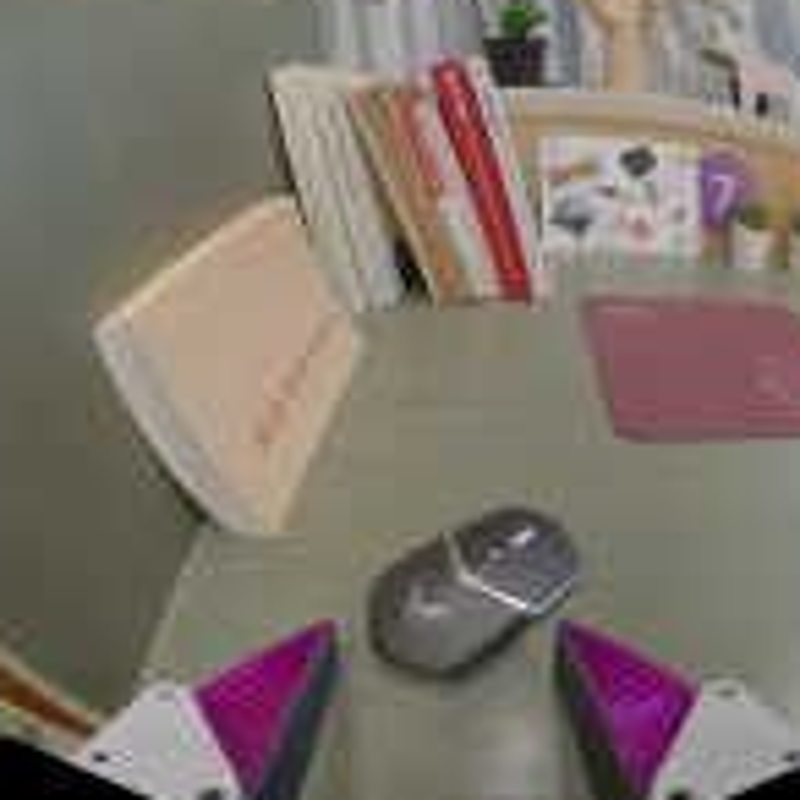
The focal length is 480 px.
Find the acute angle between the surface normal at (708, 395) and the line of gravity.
1°
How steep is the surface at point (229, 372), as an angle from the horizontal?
80°
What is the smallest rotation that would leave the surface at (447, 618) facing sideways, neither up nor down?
73°
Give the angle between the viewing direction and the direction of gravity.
55°
